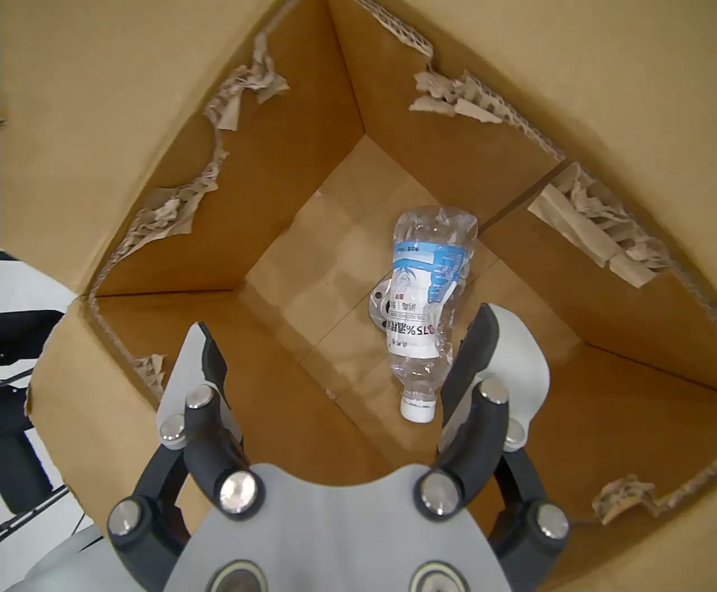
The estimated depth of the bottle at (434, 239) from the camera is 21.4cm.
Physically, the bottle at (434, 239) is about 18.6cm in length.
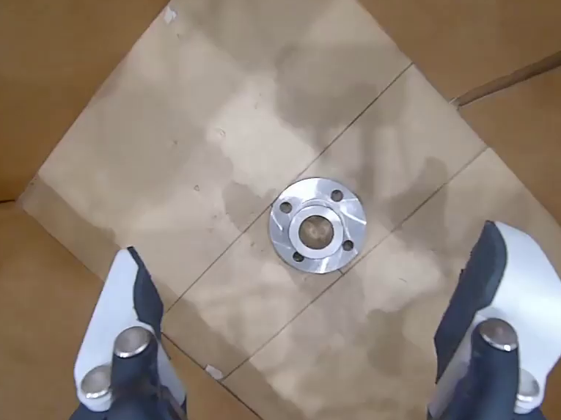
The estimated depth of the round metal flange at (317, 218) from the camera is 21.0cm.
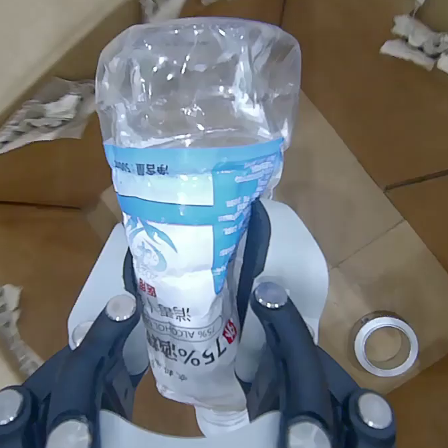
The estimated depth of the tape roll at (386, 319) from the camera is 26.4cm.
